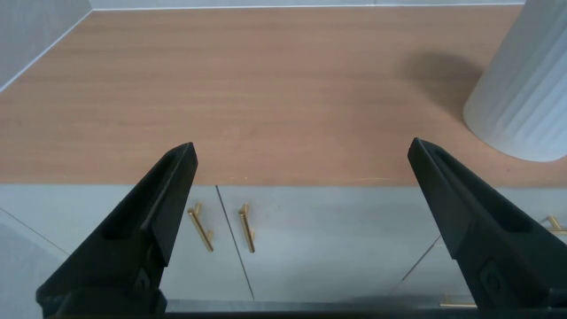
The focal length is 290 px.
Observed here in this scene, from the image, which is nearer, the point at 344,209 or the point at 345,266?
the point at 344,209

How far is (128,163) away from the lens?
1.387ft

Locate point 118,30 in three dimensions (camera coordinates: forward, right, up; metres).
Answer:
(0.689, -0.403, 0.315)

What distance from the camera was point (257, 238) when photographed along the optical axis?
0.598m

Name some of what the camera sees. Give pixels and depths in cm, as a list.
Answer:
- holder (523, 97): 38.2 cm

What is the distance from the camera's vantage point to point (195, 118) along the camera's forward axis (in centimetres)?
48.6

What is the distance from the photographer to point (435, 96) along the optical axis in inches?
21.15

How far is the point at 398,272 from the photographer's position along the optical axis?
2.580 feet

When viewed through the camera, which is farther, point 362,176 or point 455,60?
point 455,60

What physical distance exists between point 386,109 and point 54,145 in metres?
0.549

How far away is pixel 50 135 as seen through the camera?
1.507ft

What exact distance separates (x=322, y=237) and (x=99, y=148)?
430mm

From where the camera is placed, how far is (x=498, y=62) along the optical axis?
0.414 metres

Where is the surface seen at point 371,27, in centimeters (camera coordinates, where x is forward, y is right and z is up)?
(72.2, 21.7, 33.6)

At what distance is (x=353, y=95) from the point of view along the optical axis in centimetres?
53.4

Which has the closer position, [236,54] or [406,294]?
[236,54]

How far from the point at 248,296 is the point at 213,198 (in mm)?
749

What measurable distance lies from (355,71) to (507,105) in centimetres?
27.2
